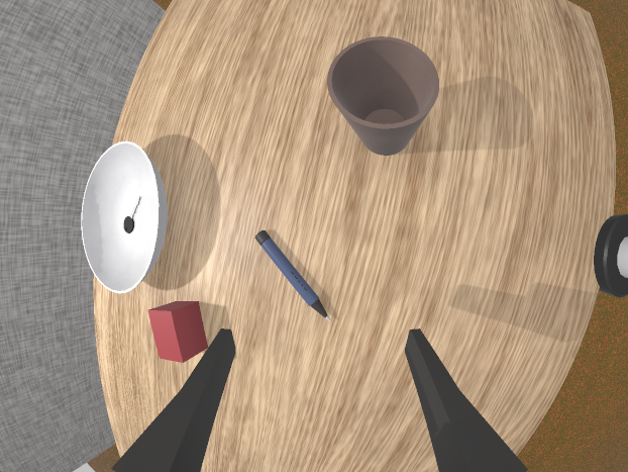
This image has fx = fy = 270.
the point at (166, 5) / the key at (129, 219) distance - 219.5cm
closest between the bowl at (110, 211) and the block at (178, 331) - the block
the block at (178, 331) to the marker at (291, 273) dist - 13.8cm
